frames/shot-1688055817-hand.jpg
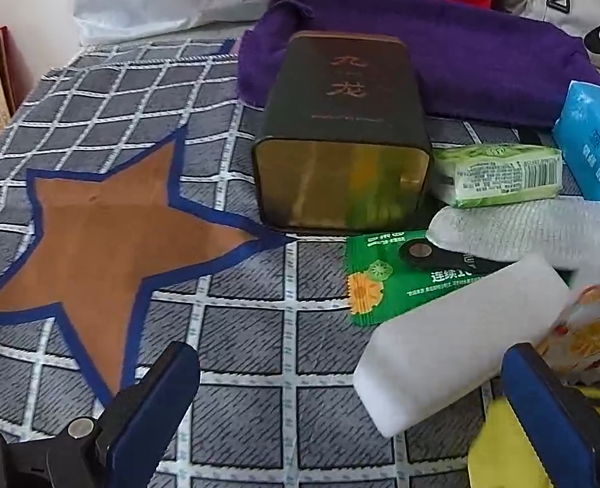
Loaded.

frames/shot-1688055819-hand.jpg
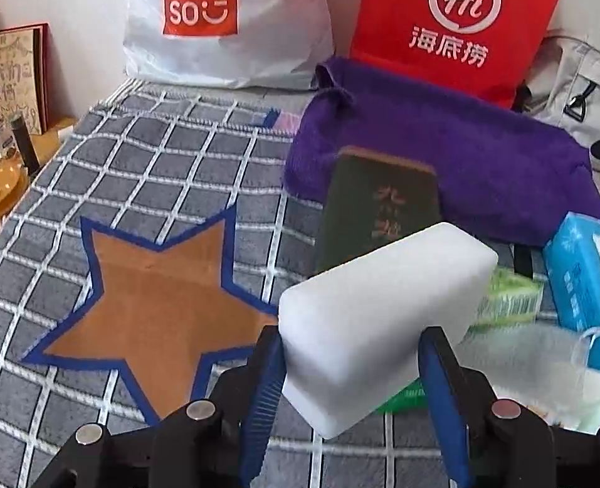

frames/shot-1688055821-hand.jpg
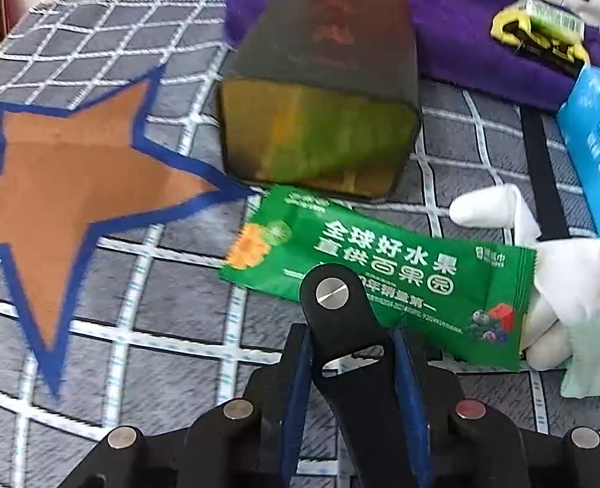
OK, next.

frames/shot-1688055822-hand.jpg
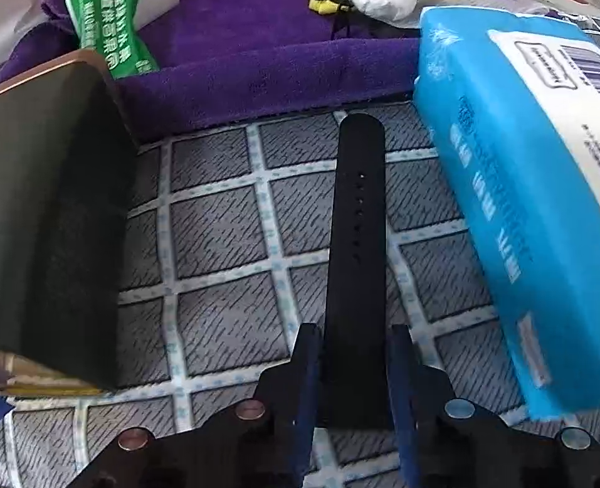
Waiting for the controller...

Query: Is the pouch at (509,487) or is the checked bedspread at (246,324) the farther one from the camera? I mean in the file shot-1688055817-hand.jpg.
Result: the checked bedspread
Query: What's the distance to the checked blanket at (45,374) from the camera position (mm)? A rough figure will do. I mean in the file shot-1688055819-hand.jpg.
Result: 197mm
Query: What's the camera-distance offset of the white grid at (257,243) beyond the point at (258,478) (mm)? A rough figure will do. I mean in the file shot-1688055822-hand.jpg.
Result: 81mm
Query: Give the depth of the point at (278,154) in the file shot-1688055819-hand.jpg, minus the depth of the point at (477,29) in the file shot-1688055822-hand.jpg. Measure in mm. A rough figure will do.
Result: 234mm
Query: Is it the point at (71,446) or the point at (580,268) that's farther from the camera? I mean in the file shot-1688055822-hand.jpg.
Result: the point at (71,446)
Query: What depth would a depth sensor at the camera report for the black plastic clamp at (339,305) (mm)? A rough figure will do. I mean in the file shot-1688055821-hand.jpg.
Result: 121mm
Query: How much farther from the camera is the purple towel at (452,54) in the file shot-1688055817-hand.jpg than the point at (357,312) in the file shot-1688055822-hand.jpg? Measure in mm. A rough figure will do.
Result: 200mm
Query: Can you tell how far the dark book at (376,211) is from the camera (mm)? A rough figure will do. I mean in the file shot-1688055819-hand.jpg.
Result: 237mm
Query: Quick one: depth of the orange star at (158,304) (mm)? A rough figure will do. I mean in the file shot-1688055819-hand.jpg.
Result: 244mm
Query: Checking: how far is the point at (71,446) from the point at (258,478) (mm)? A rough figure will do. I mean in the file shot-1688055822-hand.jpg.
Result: 93mm
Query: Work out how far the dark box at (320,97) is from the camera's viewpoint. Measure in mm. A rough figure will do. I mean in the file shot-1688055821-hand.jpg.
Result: 133mm
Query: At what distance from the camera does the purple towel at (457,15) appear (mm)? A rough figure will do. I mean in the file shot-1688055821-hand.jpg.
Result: 300mm
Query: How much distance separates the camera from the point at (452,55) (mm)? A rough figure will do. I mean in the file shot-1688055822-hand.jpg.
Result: 116mm
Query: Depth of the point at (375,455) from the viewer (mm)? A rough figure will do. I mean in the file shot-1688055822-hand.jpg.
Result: 105mm
